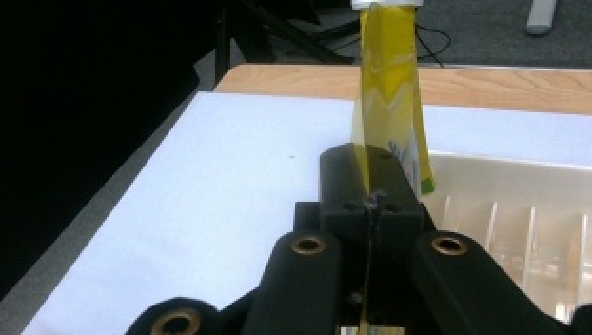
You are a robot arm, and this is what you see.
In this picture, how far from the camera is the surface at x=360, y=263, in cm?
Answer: It's roughly 8.3 cm from the lens.
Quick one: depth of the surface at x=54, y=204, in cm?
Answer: Looks like 121.7 cm.
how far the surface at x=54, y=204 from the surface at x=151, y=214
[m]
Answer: Roughly 0.950 m.
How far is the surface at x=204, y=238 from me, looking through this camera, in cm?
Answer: Its depth is about 39.4 cm.
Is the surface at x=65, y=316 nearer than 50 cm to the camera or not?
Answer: yep
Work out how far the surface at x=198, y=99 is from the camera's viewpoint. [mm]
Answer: Depth: 542 mm.
